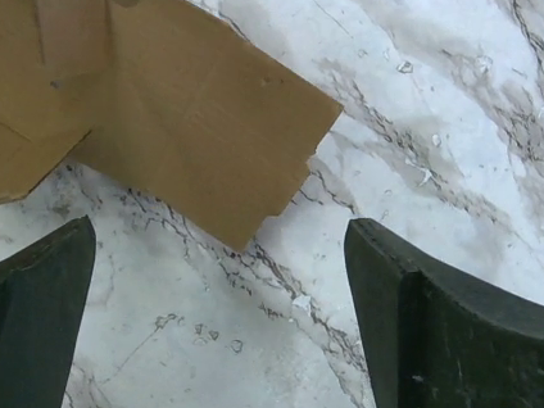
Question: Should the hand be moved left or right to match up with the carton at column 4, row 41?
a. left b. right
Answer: a. left

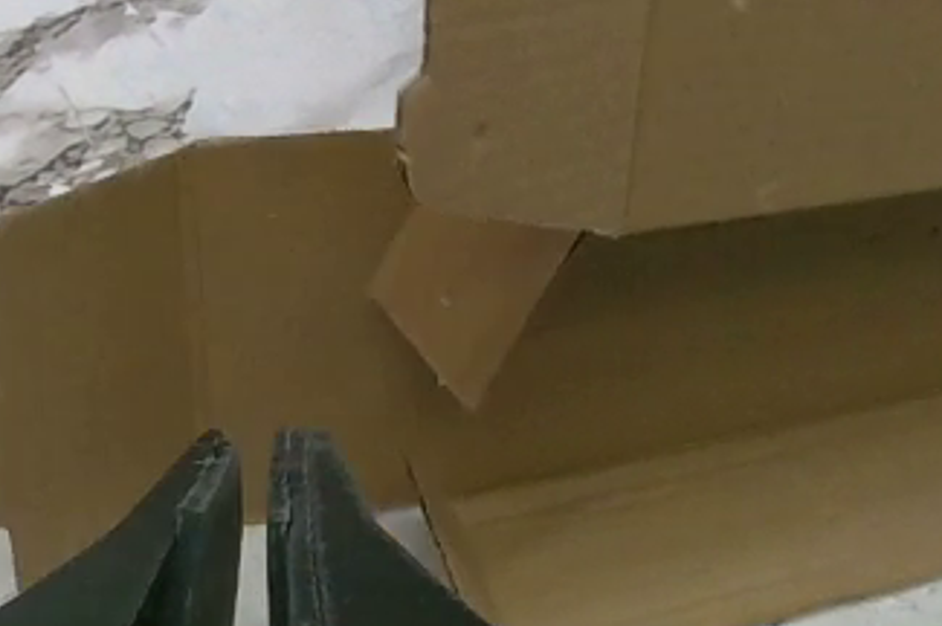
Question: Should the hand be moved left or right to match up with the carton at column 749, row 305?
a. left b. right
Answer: b. right

